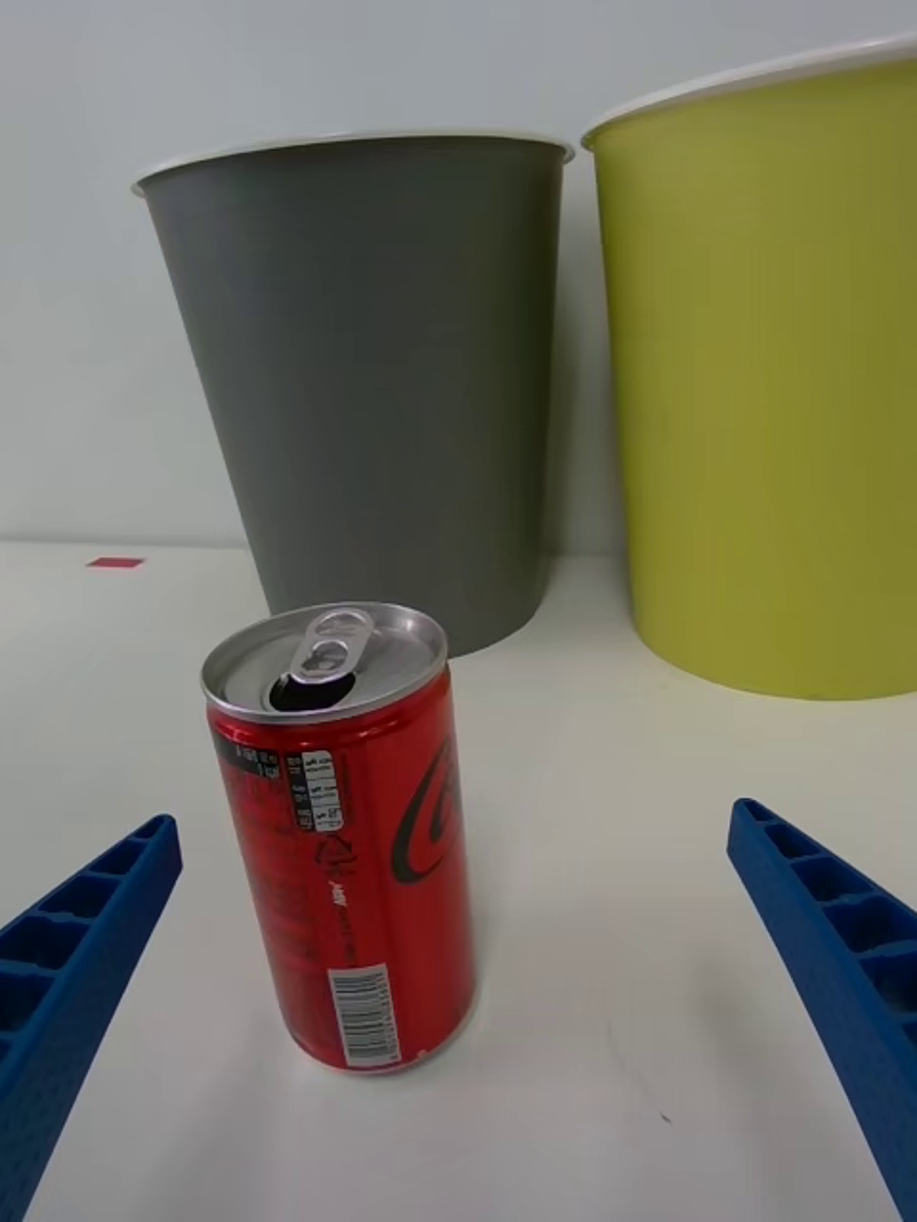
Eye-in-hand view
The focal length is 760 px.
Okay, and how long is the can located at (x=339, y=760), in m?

0.108 metres or so.

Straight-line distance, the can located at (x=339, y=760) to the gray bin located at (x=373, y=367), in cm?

About 21.6 centimetres apart.

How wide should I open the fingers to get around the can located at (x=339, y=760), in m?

Just about 0.048 metres.

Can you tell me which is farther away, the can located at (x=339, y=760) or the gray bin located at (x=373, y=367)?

the gray bin

